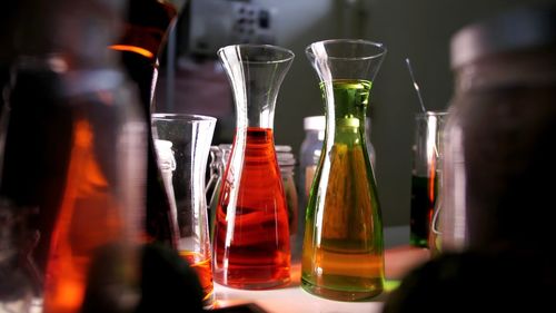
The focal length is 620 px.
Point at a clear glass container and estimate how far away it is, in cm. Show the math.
Position in the image: (344, 179)
Opposite edges: (344, 300), (346, 39)
Span in the image = √((346 - 344)² + (300 - 39)²) = 261 px
Actual span ≈ 25.7 cm
Depth = focal length × actual span / span in the image = 620 × 25.7 / 261 = 61.0 cm
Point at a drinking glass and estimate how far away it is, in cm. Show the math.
Position in the image: (188, 187)
Opposite edges: (177, 114), (206, 305)
Span in the image = √((206 - 177)² + (305 - 114)²) = 193 px
Actual span ≈ 18.7 cm
Depth = focal length × actual span / span in the image = 620 × 18.7 / 193 = 60.1 cm
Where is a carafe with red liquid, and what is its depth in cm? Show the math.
Position in the image: (252, 176)
Opposite edges: (250, 287), (255, 45)
Span in the image = √((255 - 250)² + (287 - 45)²) = 242 px
Actual span ≈ 25.1 cm
Depth = focal length × actual span / span in the image = 620 × 25.1 / 242 = 64.3 cm
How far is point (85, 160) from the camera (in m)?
0.400
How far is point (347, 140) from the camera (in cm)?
62.1
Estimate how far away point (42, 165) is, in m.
0.392
